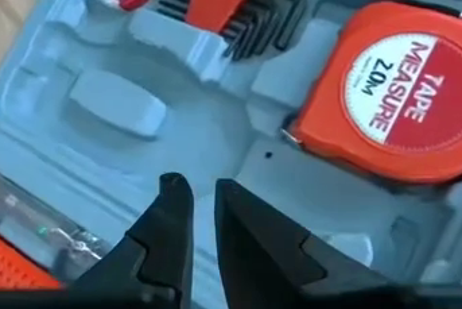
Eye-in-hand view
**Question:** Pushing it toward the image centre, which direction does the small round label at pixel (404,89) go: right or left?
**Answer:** left

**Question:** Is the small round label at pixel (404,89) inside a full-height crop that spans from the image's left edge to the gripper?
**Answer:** no

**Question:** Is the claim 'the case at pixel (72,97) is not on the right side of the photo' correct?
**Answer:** yes

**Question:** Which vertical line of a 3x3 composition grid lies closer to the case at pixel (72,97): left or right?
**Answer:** left

